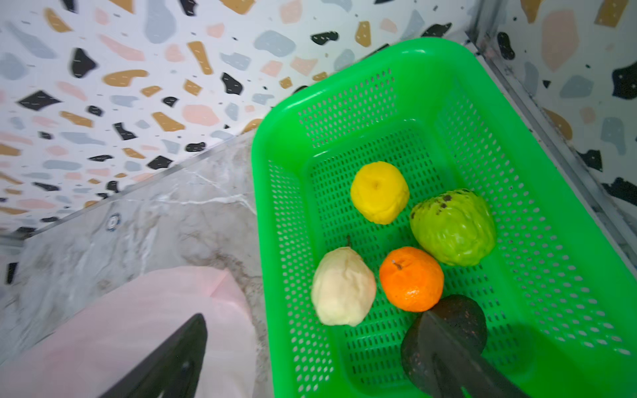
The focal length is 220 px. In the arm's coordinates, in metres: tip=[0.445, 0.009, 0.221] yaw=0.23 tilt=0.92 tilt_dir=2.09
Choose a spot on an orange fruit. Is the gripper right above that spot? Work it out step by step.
Orange fruit: pixel (412, 277)
Going straight down, the gripper lands at: (364, 308)
Gap right in the picture ≈ 0.050 m
Gap up in the picture ≈ 0.026 m
Picture right, in the arm's axes = (cos(yaw), sin(yaw)) = (cos(0.23), sin(0.23)) = (0.974, 0.228)
Picture up, in the arm's axes = (-sin(yaw), cos(yaw)) = (-0.228, 0.974)
Move = gap right * picture right + gap up * picture up = 0.050 * (0.974, 0.228) + 0.026 * (-0.228, 0.974) = (0.043, 0.037) m
Goal = tip + move = (0.445, 0.009) + (0.043, 0.037) = (0.488, 0.046) m
Distance to move = sqrt(0.043^2 + 0.037^2) = 0.057 m
Lined up (within 0.02 m)? 0.057 >= 0.02, so no
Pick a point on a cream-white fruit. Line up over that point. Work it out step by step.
Cream-white fruit: pixel (343, 285)
Going straight down, the gripper lands at: (364, 308)
Gap right in the picture ≈ -0.016 m
Gap up in the picture ≈ 0.020 m
Picture right, in the arm's axes = (cos(yaw), sin(yaw)) = (cos(0.23), sin(0.23)) = (0.974, 0.228)
Picture up, in the arm's axes = (-sin(yaw), cos(yaw)) = (-0.228, 0.974)
Move = gap right * picture right + gap up * picture up = -0.016 * (0.974, 0.228) + 0.020 * (-0.228, 0.974) = (-0.020, 0.016) m
Goal = tip + move = (0.445, 0.009) + (-0.020, 0.016) = (0.425, 0.025) m
Distance to move = sqrt((-0.020)^2 + 0.016^2) = 0.026 m
Lined up to begin with (within 0.02 m)? 0.026 >= 0.02, so no
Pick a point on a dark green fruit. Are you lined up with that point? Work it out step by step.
Dark green fruit: pixel (456, 308)
Going straight down, the gripper lands at: (364, 308)
Gap right in the picture ≈ 0.084 m
Gap up in the picture ≈ -0.001 m
Picture right, in the arm's axes = (cos(yaw), sin(yaw)) = (cos(0.23), sin(0.23)) = (0.974, 0.228)
Picture up, in the arm's axes = (-sin(yaw), cos(yaw)) = (-0.228, 0.974)
Move = gap right * picture right + gap up * picture up = 0.084 * (0.974, 0.228) + (-0.001) * (-0.228, 0.974) = (0.082, 0.018) m
Goal = tip + move = (0.445, 0.009) + (0.082, 0.018) = (0.527, 0.027) m
Distance to move = sqrt(0.082^2 + 0.018^2) = 0.084 m
Lined up (within 0.02 m)? 0.084 >= 0.02, so no
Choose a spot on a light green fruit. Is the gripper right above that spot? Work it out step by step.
Light green fruit: pixel (452, 224)
Going straight down, the gripper lands at: (364, 308)
Gap right in the picture ≈ 0.091 m
Gap up in the picture ≈ 0.067 m
Picture right, in the arm's axes = (cos(yaw), sin(yaw)) = (cos(0.23), sin(0.23)) = (0.974, 0.228)
Picture up, in the arm's axes = (-sin(yaw), cos(yaw)) = (-0.228, 0.974)
Move = gap right * picture right + gap up * picture up = 0.091 * (0.974, 0.228) + 0.067 * (-0.228, 0.974) = (0.073, 0.086) m
Goal = tip + move = (0.445, 0.009) + (0.073, 0.086) = (0.518, 0.095) m
Distance to move = sqrt(0.073^2 + 0.086^2) = 0.113 m
Lined up (within 0.02 m)? 0.113 >= 0.02, so no
